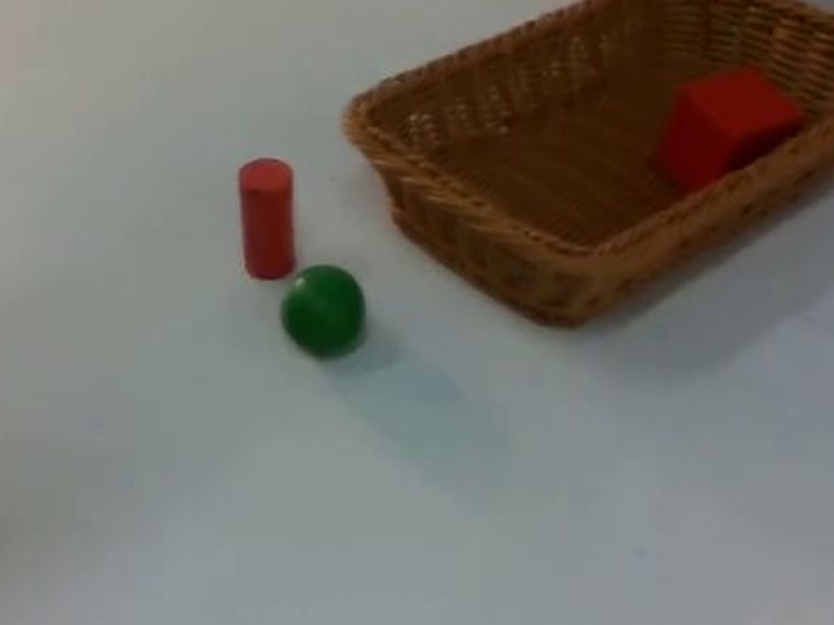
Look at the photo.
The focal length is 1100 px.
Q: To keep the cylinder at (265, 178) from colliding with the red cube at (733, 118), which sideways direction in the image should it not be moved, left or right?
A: Right.
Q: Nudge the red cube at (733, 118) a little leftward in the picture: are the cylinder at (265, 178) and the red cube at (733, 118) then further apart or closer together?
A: Closer together.
